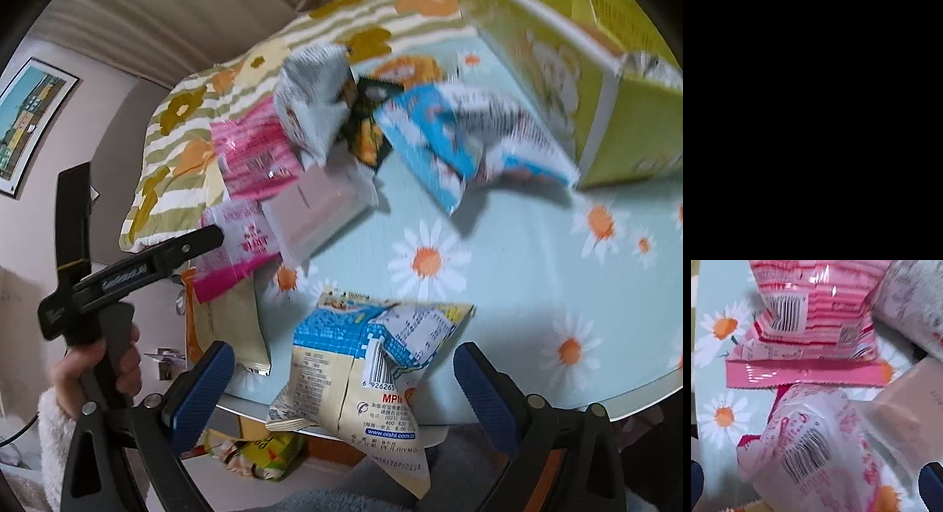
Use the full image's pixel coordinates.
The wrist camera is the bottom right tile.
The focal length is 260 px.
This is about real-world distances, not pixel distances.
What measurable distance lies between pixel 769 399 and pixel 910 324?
118 millimetres

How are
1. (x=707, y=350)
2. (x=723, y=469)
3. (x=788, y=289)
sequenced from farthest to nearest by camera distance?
(x=707, y=350) > (x=723, y=469) > (x=788, y=289)

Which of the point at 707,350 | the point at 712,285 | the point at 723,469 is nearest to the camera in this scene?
the point at 723,469

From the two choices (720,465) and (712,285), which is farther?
(712,285)

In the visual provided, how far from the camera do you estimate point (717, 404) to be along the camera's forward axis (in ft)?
0.587

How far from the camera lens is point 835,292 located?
0.482ft

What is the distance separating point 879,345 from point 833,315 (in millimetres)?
74

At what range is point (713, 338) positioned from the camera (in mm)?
195

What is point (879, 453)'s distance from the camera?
0.184 meters

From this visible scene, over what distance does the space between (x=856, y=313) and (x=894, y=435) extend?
0.276ft

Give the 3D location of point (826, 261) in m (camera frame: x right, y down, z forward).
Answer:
(0.006, -0.077, 0.146)

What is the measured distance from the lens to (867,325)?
0.187 m

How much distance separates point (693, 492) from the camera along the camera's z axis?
92 mm

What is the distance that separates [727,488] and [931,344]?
178 mm

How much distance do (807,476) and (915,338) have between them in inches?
5.13

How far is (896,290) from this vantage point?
0.171 metres

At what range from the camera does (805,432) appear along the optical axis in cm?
11.9

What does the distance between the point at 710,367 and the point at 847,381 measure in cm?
10.6

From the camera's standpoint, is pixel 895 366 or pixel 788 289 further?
pixel 895 366

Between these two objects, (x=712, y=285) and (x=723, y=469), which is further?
(x=712, y=285)

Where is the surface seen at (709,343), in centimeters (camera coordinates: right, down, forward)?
(-8.6, -3.5, 19.3)

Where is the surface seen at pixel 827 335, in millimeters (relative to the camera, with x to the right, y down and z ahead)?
(7, -33, 164)

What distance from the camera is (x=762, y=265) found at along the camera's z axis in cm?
14.2
